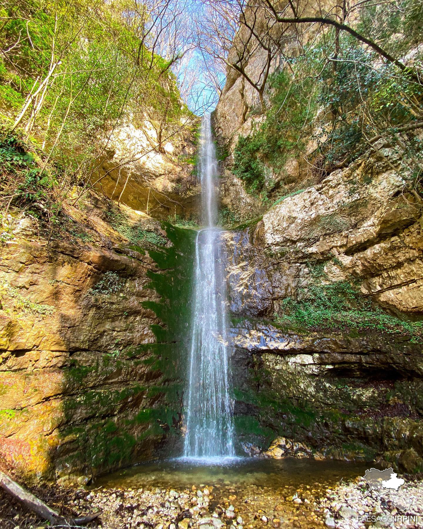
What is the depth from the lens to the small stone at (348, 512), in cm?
265.0
